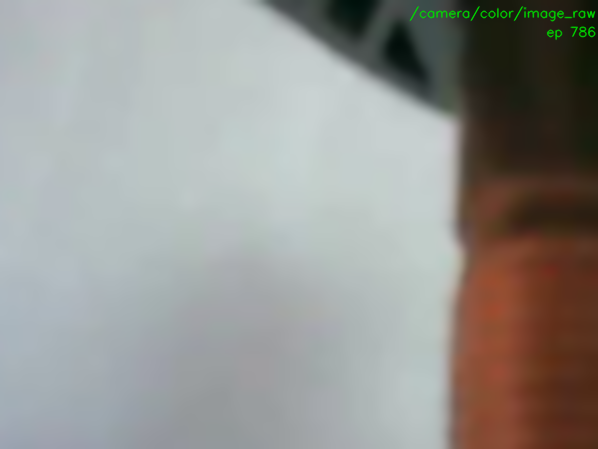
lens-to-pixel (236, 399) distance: 19.0 cm
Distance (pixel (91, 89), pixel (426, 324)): 7.5 cm
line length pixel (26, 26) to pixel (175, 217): 4.2 cm
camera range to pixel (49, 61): 16.7 cm
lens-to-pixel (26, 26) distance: 16.5 cm
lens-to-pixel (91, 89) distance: 16.9 cm
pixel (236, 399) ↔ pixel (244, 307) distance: 2.1 cm
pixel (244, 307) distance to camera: 18.2 cm
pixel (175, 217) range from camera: 17.6 cm
